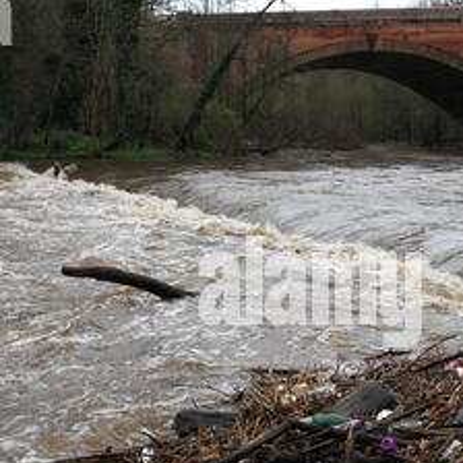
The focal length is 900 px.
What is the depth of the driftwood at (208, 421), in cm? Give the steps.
Endpoints: (173, 426), (238, 412)
True size ≈ 27.9 cm
Size in the image = √((238 - 173)² + (426 - 412)²) = 66 px
Distance from the camera = focal length · true size / size in the image = 900 · 27.9 / 66 = 380.5 cm
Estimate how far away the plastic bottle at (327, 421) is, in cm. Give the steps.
Endpoints: (301, 418), (348, 420)
True size ≈ 16.5 cm
Size in the image = √((348 - 301)² + (420 - 418)²) = 47 px
Distance from the camera = focal length · true size / size in the image = 900 · 16.5 / 47 = 316.0 cm
